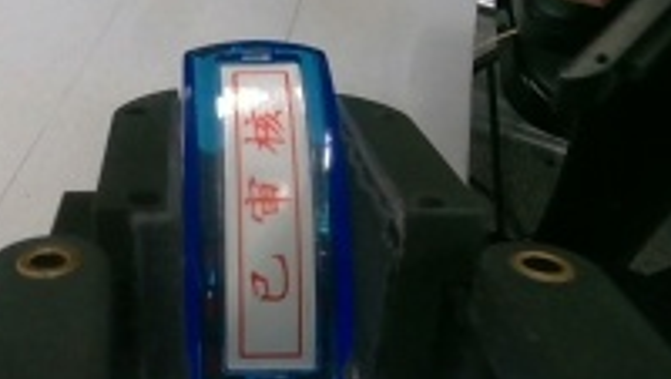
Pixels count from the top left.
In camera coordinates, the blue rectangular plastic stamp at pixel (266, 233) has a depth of 0.10 m.
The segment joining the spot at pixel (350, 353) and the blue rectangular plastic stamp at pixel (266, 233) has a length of 0.02 m.
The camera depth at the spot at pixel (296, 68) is 0.11 m.
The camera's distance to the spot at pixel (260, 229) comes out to 0.10 m.
